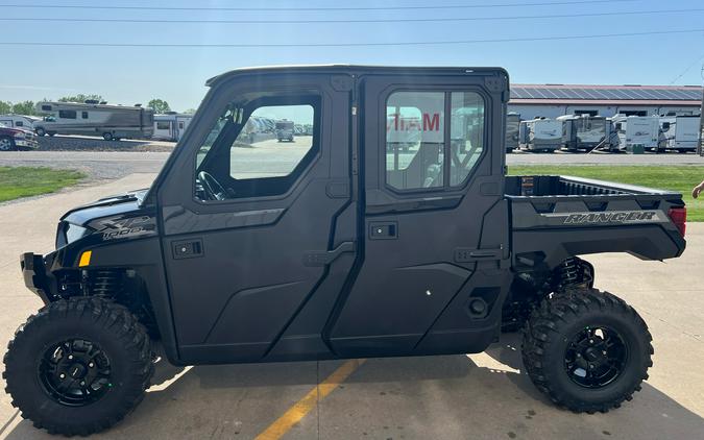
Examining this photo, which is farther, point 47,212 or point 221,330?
point 47,212

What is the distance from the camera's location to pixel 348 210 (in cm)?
302

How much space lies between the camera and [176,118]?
145 ft

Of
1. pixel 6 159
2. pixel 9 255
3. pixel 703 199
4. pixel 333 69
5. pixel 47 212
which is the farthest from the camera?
pixel 6 159

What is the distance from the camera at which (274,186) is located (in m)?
3.39

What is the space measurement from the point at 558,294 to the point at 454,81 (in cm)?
169

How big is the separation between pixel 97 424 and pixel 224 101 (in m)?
2.13

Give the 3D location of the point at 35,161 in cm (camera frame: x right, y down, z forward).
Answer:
(-1562, -291, 2452)

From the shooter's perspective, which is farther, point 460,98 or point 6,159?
point 6,159

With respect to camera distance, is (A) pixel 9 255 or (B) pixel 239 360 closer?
(B) pixel 239 360

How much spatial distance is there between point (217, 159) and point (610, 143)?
128 feet

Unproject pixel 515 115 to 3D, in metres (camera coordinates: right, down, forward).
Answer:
(10.79, -6.91, 32.69)

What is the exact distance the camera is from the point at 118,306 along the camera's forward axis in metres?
3.12

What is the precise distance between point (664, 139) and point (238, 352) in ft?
132

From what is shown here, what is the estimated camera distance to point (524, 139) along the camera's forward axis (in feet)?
127

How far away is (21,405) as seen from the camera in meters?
3.02

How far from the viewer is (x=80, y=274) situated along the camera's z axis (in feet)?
10.8

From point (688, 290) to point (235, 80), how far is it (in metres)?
5.70

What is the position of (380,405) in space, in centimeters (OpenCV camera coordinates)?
(19, 126, 338)

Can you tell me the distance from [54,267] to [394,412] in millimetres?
2345

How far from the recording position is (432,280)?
3.14 metres

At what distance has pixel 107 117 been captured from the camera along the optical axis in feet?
128

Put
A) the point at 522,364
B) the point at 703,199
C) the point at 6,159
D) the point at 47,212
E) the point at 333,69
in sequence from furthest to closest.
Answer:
the point at 6,159
the point at 703,199
the point at 47,212
the point at 522,364
the point at 333,69
